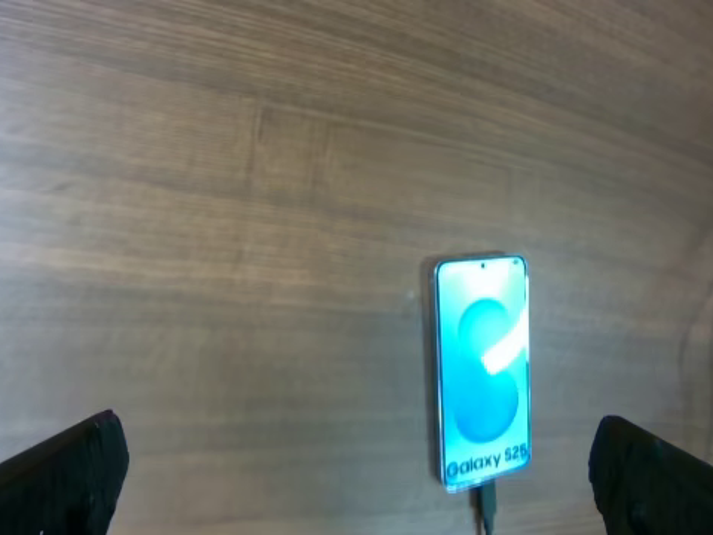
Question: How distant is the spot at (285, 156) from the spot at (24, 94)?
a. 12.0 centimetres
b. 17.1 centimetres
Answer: a.

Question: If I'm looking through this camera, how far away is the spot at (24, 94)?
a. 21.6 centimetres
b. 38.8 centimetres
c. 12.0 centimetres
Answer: a.

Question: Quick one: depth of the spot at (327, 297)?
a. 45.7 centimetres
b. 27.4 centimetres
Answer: b.

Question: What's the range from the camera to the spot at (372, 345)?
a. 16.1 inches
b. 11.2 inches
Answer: b.

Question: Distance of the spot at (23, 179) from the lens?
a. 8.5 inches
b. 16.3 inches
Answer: a.

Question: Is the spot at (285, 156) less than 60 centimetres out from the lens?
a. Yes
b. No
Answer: a.

